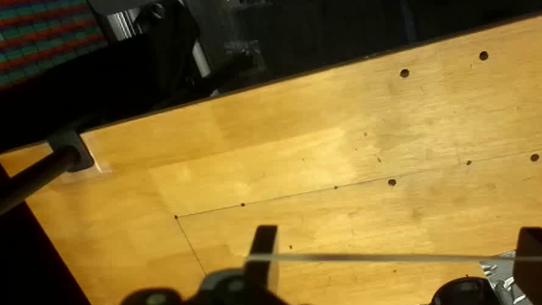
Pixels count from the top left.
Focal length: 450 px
Between the spot at [120, 243] and the cup located at [467, 297], the object deeper in the scene is the spot at [120, 243].
Between the spot at [263, 265] and the spot at [423, 146], the object deeper in the scene is the spot at [423, 146].
Between the spot at [289, 39] and the spot at [349, 179], the object deeper in the scene is the spot at [289, 39].
The spot at [65, 163] is at a depth of 23.6 inches.
Measured from the camera, the spot at [133, 227] is 26.0 inches away.
The direct distance between the spot at [423, 146] and the cup located at [467, 297] works out to 8.3 inches.
Straight-line distance, the spot at [133, 227] to the spot at [65, 163]: 5.0 inches.
